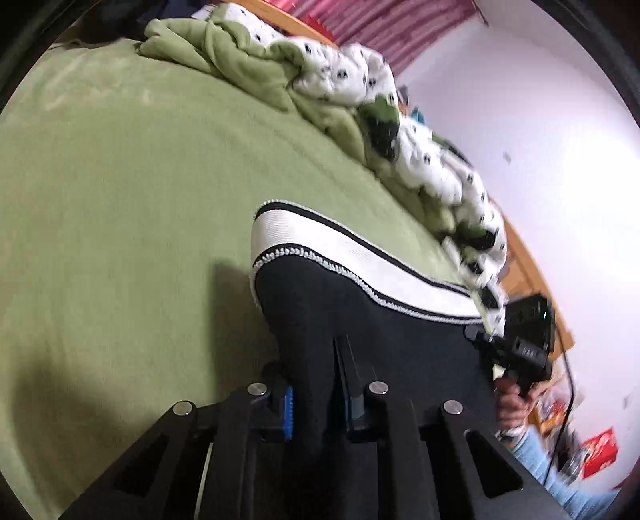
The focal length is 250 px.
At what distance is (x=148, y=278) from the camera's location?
0.124m

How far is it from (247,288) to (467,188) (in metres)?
0.809

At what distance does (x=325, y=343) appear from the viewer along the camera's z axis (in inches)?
4.42

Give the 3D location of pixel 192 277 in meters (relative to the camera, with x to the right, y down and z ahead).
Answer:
(-0.081, 0.000, 0.147)

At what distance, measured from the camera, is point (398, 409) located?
6.6 cm

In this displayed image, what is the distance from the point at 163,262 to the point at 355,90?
2.065 ft

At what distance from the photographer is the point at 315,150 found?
46.5cm

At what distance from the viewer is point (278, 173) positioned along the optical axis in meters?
0.304

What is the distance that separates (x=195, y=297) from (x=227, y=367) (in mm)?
48

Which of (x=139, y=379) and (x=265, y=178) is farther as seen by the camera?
(x=265, y=178)

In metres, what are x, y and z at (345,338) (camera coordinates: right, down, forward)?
(0.015, 0.031, 0.122)

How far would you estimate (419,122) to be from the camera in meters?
0.824

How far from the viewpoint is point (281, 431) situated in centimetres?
6.5

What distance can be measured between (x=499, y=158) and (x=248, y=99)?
176.0cm

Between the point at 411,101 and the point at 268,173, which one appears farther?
the point at 411,101

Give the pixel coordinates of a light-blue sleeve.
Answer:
(559, 485)

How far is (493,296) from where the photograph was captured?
95.6cm

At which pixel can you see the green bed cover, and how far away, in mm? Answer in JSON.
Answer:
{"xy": [121, 193], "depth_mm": 134}
